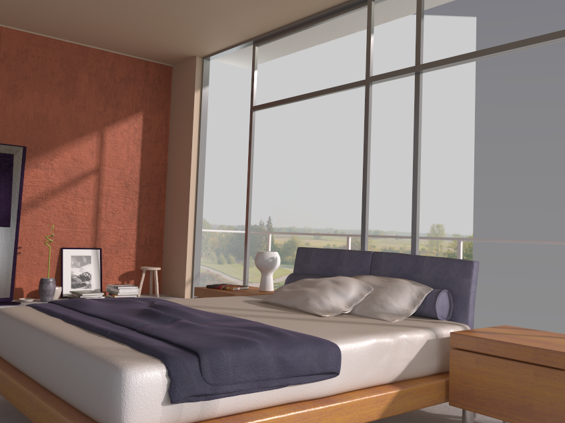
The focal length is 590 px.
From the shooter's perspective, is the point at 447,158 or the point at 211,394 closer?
the point at 211,394

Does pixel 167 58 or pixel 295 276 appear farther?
pixel 167 58

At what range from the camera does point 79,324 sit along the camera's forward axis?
9.57ft

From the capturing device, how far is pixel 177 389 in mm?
2219

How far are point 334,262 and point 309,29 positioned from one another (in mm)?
2662

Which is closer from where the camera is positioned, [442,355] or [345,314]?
[442,355]

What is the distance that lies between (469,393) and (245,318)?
4.13ft

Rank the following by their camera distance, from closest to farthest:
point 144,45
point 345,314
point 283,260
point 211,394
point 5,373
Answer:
1. point 211,394
2. point 5,373
3. point 345,314
4. point 144,45
5. point 283,260

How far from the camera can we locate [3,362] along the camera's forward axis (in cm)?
325

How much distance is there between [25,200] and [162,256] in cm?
177

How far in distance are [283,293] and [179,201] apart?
3444 mm

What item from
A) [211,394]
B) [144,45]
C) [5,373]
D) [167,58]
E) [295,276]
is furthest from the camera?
[167,58]

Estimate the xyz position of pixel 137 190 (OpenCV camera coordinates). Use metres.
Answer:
(-1.76, -0.25, 7.18)

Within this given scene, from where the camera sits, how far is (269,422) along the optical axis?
245cm

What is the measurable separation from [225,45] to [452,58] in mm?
3049

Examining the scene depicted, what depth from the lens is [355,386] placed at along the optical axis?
2.87 meters

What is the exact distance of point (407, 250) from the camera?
2386 centimetres

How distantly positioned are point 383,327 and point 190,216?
4.13m

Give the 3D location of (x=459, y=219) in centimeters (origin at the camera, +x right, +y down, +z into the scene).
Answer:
(715, 32, 2390)

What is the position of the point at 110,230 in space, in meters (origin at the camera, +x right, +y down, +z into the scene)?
(-2.02, 0.22, 6.97)

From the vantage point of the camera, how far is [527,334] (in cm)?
320

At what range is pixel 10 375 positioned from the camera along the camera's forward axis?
298 cm

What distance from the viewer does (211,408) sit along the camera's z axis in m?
2.34
